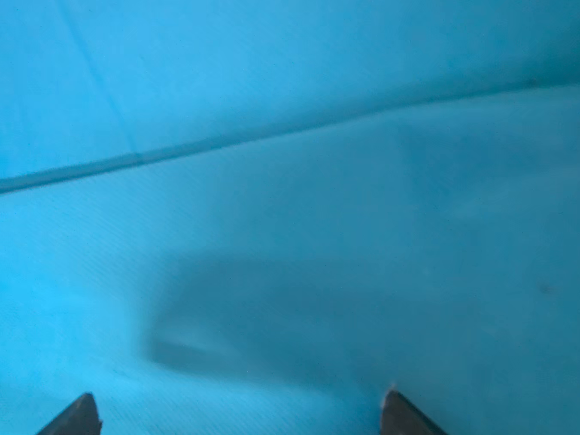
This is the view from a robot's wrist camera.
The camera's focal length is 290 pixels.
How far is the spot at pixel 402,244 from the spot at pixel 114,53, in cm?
11.1cm
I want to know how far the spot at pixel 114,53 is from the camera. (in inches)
3.6in
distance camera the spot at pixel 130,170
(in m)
0.096m
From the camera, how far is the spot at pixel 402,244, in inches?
3.8in
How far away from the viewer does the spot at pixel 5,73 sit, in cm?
9.4cm
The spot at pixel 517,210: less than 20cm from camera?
Yes
